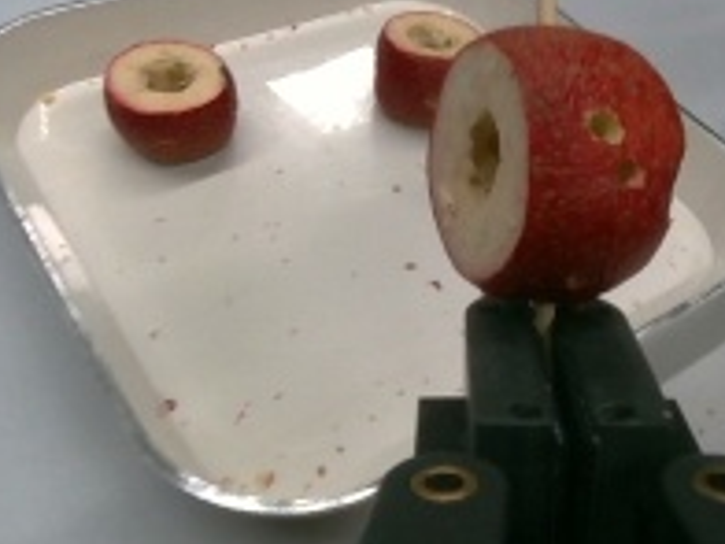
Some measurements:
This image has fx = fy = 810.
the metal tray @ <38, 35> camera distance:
21cm
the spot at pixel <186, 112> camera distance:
18cm
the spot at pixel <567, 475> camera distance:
8cm
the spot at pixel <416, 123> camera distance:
21cm
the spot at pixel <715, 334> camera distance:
18cm
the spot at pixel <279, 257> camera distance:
18cm
